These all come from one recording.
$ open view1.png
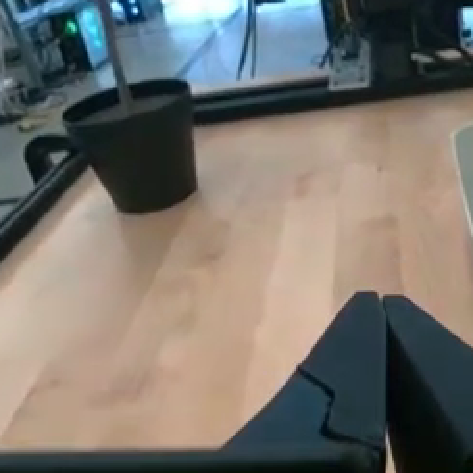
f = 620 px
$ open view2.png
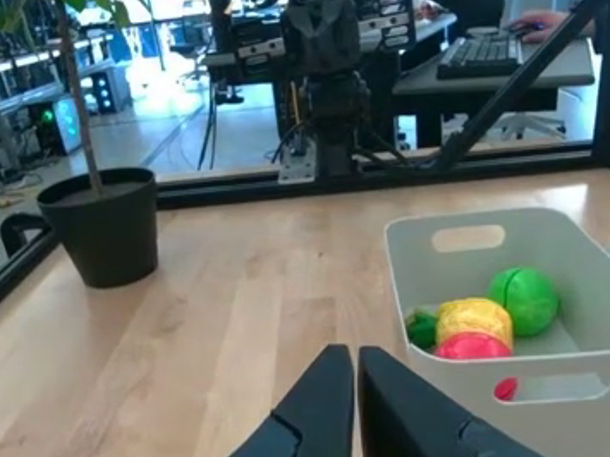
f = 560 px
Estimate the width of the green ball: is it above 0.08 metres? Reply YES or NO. NO.
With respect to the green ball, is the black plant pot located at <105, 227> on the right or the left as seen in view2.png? Left.
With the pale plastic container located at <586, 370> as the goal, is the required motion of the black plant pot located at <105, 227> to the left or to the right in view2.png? Right.
